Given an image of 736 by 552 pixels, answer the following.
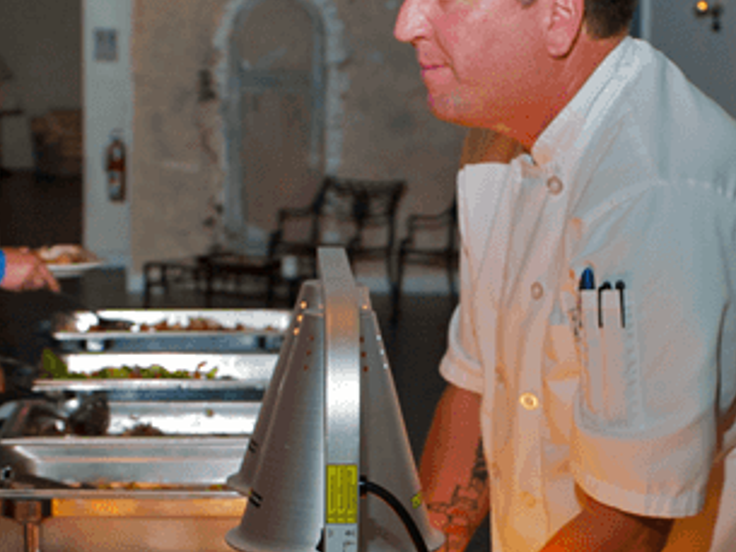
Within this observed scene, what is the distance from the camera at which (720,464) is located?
4.33 ft

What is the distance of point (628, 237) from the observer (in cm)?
117

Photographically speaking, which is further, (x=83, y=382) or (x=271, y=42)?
(x=271, y=42)

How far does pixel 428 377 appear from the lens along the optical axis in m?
6.62

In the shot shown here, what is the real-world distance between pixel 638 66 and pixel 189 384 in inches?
64.4

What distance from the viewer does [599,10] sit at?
1.26 meters

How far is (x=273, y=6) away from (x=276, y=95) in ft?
1.85

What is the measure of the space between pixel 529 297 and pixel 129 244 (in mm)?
8488

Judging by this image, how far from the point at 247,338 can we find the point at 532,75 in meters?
1.96

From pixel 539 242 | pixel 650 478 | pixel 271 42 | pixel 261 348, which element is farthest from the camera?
pixel 271 42

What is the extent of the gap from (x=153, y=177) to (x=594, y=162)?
841 cm

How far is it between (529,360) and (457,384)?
24 cm

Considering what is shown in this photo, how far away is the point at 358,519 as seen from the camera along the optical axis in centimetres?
86

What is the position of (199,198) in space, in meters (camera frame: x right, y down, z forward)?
(-1.09, -0.50, 9.52)

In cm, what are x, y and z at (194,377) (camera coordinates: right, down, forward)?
(-34, 20, 290)

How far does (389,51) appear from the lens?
934 cm

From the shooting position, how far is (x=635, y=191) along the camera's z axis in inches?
46.8

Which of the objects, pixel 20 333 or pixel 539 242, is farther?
pixel 20 333

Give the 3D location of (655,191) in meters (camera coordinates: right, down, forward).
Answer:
(0.23, -0.07, 1.18)

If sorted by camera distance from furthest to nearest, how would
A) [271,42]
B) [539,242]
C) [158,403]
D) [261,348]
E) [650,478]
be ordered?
[271,42], [261,348], [158,403], [539,242], [650,478]

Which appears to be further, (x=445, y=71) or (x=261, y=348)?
(x=261, y=348)

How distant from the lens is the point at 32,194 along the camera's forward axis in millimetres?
14954

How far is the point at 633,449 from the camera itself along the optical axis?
116 cm
